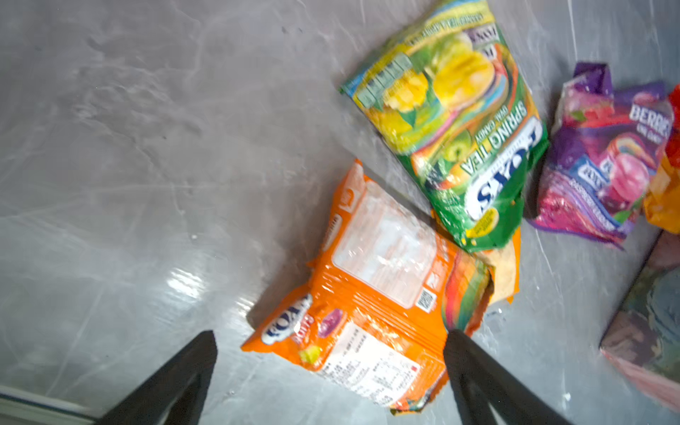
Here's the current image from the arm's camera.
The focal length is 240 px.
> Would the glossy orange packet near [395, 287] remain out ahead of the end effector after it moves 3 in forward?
no
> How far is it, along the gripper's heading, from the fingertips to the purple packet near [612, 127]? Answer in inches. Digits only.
5.5
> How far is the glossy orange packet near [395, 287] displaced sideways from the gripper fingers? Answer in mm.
right by 41
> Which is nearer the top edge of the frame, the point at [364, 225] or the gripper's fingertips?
the point at [364, 225]
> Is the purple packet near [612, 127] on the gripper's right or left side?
right
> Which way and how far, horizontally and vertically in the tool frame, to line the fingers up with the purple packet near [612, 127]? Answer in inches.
right by 9.3, then up by 2.2
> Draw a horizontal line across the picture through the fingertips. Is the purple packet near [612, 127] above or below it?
above
